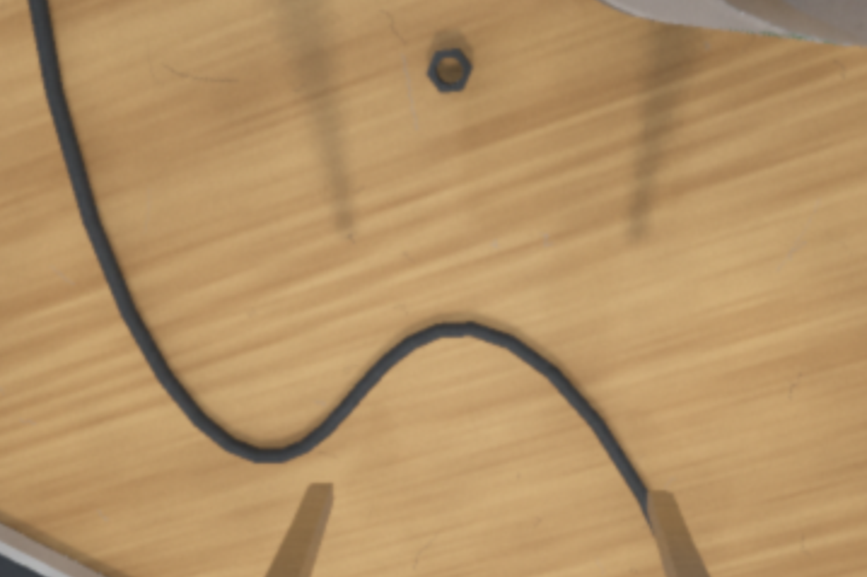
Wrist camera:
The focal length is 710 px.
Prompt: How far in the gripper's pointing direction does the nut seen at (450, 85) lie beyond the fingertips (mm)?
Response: 46 mm

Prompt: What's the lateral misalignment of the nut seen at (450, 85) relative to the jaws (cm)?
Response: 1.0 cm to the left

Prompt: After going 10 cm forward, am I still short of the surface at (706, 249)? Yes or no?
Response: no

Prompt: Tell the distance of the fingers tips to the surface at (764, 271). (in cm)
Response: 9.1 cm

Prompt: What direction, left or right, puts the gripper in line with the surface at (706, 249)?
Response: right

